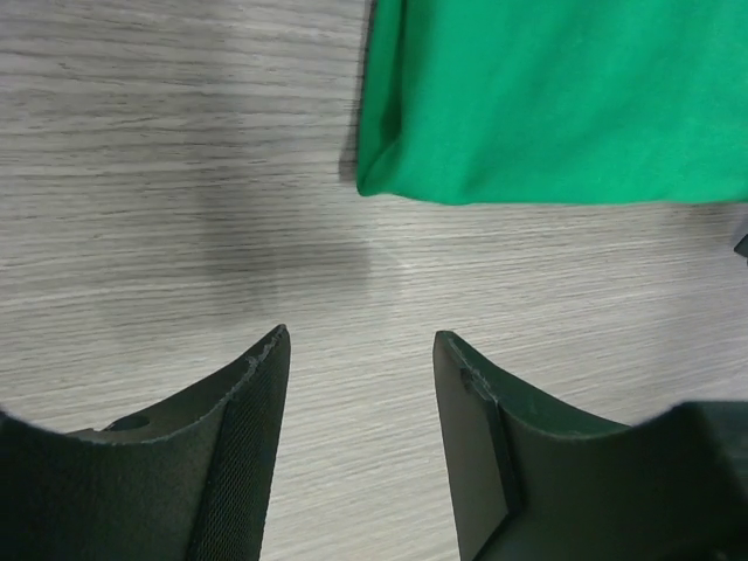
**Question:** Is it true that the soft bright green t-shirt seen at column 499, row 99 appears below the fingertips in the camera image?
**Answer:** No.

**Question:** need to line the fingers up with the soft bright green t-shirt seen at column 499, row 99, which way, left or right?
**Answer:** Right.

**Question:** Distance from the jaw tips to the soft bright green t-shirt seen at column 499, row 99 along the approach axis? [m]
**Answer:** 0.058m.

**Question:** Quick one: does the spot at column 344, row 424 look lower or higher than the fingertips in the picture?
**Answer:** Lower.

